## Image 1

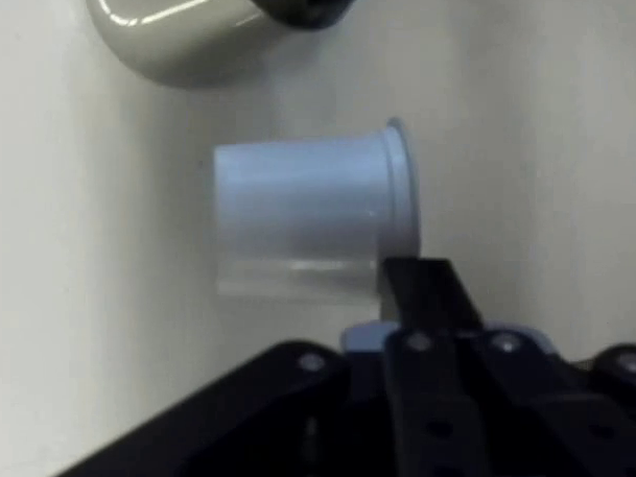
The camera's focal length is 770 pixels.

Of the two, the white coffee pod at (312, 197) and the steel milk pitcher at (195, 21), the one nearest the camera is the white coffee pod.
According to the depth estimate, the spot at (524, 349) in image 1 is 0.128 metres from the camera.
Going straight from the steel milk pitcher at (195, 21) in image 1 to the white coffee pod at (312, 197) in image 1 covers 0.114 metres.
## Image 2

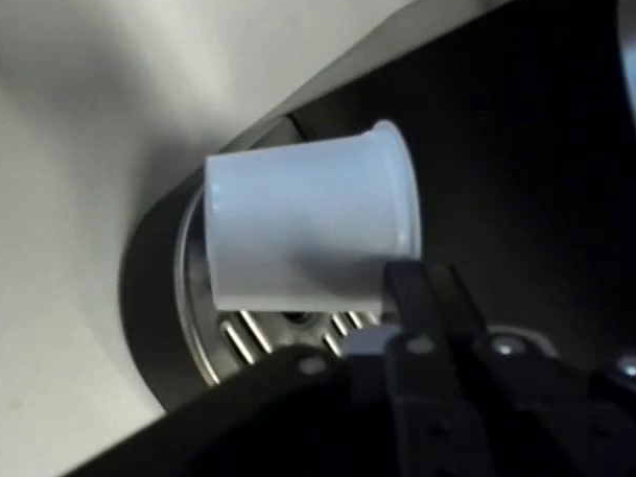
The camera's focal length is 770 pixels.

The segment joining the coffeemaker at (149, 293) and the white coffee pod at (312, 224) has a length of 0.135 metres.
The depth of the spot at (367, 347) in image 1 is 0.139 metres.
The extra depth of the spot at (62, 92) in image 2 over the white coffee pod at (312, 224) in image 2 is 0.134 metres.
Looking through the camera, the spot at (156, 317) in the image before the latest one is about 0.325 metres away.
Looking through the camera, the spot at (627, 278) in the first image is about 0.569 metres away.
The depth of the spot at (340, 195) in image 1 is 0.173 metres.
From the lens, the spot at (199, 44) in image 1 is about 0.273 metres away.
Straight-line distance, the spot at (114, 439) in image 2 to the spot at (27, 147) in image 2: 0.117 metres.
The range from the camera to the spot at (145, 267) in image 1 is 0.321 metres.
